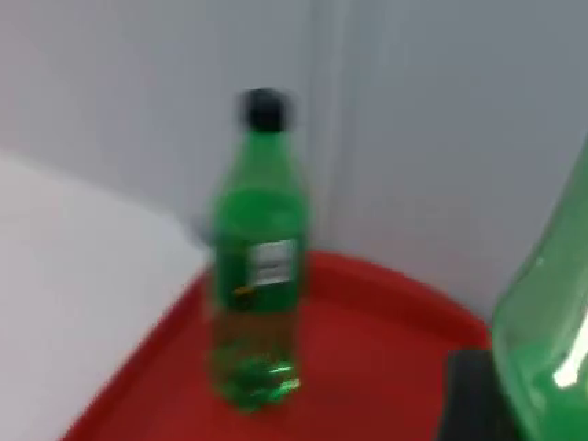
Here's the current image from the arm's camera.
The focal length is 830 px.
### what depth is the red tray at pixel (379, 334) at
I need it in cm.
68.5 cm

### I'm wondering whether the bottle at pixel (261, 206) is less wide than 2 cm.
nope

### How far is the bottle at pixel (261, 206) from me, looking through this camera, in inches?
20.2 in

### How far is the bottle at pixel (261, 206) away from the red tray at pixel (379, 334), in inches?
8.6 in

